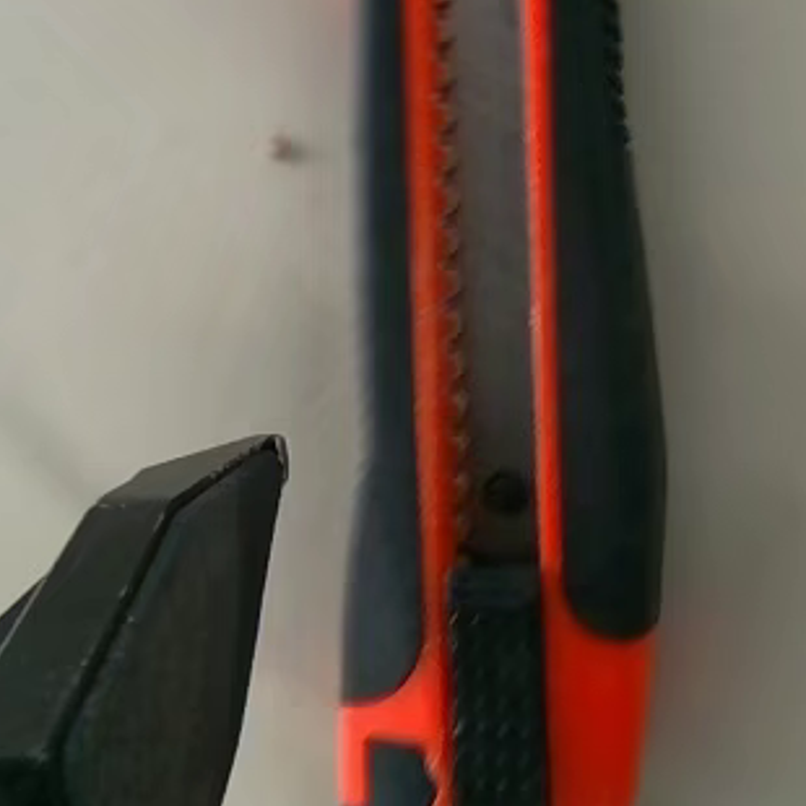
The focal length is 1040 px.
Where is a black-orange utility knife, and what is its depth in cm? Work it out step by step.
Pixel: (497, 391)
Edges: (365, 378), (659, 382)
Size in the image = √((659 - 365)² + (382 - 378)²) = 294 px
Physical size ≈ 3.0 cm
Distance = focal length · physical size / size in the image = 1040 · 3.0 / 294 = 10.6 cm
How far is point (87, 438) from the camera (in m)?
0.117
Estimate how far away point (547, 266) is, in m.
0.104
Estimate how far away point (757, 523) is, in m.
0.110
